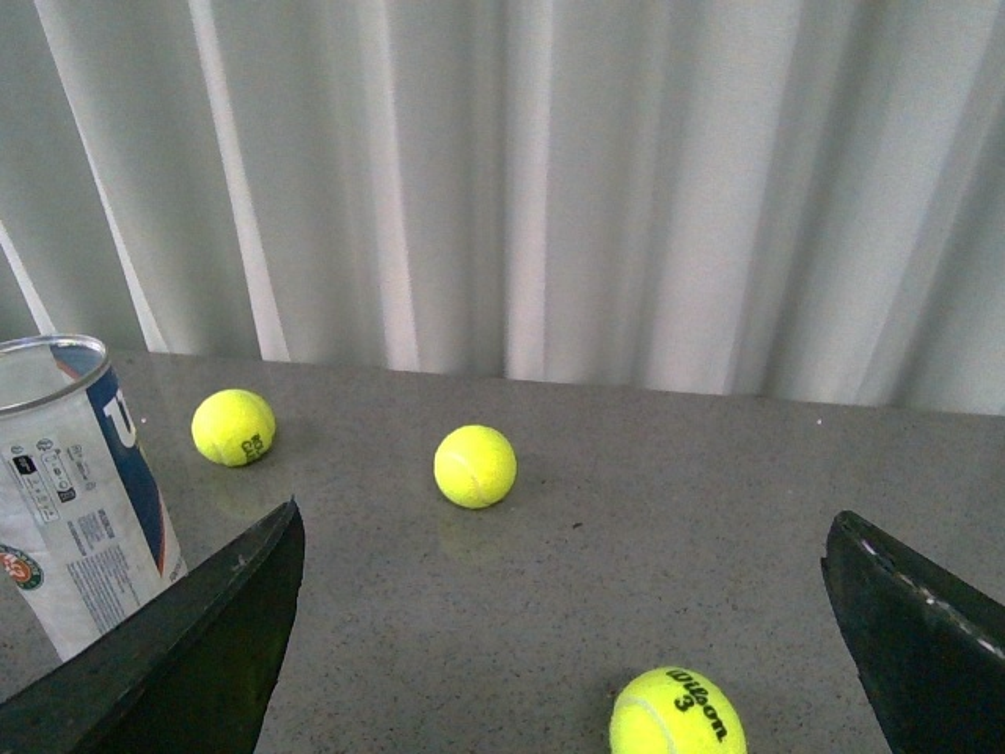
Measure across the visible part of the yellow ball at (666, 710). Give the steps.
True size ≈ 6.2 cm
Opposite edges: (614, 710), (735, 710)
Size in pixels = 735 - 614 = 121 px
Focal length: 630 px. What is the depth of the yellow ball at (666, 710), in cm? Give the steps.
Distance = focal length · true size / size in pixels = 630 · 6.2 / 121 = 32.3 cm
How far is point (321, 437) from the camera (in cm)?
62.3
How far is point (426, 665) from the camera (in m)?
0.400
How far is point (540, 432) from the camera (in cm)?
63.5
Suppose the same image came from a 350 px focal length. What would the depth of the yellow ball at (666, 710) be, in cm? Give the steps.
Distance = focal length · true size / size in pixels = 350 · 6.2 / 121 = 17.9 cm
